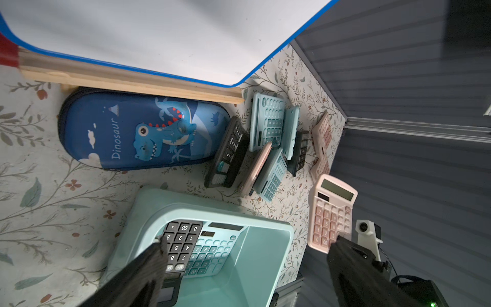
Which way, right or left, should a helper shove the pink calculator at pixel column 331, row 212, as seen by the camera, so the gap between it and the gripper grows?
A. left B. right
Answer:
B.
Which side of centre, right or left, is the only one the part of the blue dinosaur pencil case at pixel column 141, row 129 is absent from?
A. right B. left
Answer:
A.
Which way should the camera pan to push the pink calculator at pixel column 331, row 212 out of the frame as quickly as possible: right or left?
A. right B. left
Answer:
B.
